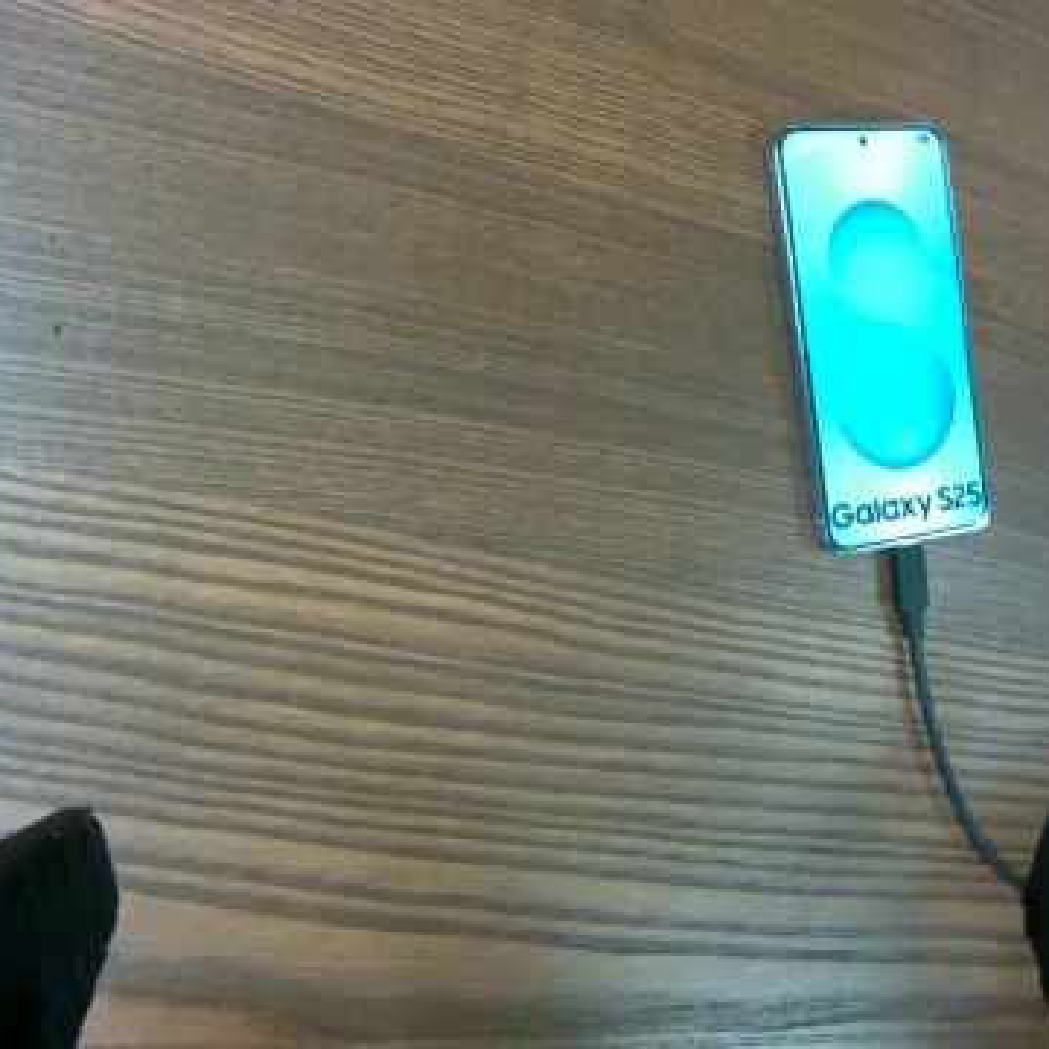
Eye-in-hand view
Operator: So how long's the phone @ (863, 187)? Roughly is fine. Say it as you would aloud.
Robot: One hundred forty-six millimetres.
